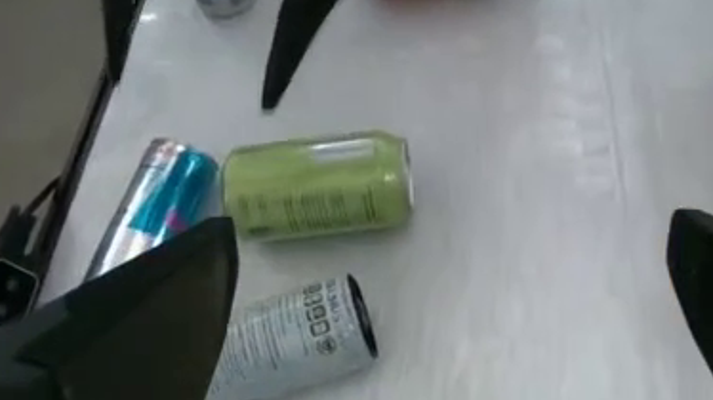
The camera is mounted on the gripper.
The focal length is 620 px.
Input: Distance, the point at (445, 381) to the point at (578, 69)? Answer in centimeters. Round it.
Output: 26 cm
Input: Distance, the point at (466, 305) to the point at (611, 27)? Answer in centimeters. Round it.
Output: 26 cm
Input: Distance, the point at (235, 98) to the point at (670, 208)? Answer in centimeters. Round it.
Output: 34 cm
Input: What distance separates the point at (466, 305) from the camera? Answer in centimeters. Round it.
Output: 41 cm
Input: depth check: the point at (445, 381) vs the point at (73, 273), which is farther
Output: the point at (73, 273)
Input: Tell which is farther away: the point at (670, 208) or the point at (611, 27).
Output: the point at (611, 27)
